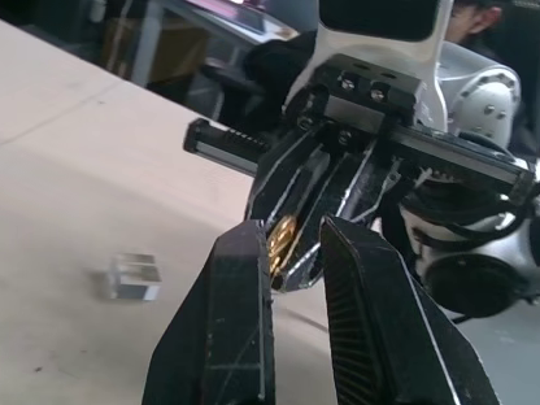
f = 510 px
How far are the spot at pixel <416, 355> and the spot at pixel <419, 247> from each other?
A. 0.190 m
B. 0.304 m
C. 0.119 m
B.
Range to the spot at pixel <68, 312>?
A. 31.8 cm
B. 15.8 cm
A.
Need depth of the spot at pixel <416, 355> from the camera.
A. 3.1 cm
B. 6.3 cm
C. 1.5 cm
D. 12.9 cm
B.
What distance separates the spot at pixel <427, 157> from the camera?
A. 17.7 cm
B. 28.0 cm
A.
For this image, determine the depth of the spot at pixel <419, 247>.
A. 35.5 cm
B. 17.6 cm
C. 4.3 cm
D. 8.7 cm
A.
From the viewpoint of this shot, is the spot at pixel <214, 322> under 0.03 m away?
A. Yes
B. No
B.
